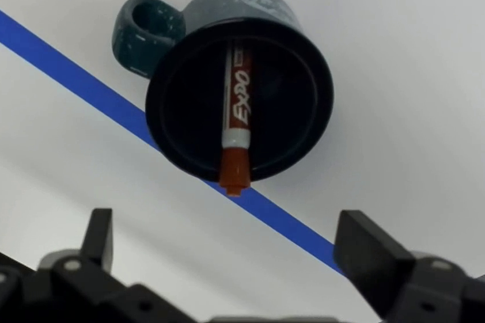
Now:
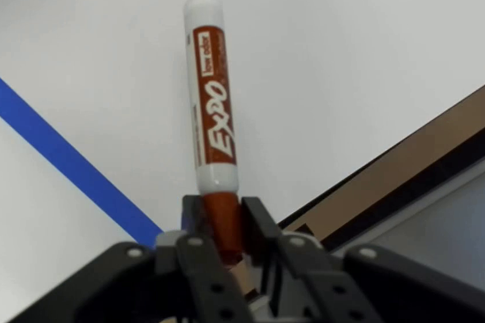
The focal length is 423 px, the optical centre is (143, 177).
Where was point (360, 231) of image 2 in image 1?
hidden
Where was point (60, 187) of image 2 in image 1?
[296, 261]
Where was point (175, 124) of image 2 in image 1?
[405, 217]
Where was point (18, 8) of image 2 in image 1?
hidden
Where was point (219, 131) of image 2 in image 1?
moved
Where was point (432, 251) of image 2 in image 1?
out of view
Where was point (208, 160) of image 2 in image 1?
moved
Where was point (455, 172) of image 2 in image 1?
out of view
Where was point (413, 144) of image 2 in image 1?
out of view
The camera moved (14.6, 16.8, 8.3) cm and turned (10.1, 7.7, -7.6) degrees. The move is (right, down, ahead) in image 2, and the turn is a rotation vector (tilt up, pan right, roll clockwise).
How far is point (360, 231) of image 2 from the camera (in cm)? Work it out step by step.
Same point in image 1: hidden, so can't triangulate
Estimated depth: about 123.3 cm
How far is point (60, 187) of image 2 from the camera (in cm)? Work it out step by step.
Same point in image 1: (296, 261)
Lens distortion: small
Without the rotation = (296, 261) rotated by (-10.1, -7.7, 7.6) degrees = (223, 354)
Parallax in y = 354 - 187 = 167 px
Pixels from centre = 354 - 177 = 177 px
Depth = (focal length * move down - pixels from centre * move ahead) / parallax = (423 * 16.8 - 177 * 8.3) / 167 = (7106.4 - 1469.1) / 167 = 5637.3 / 167 = 33.8 cm
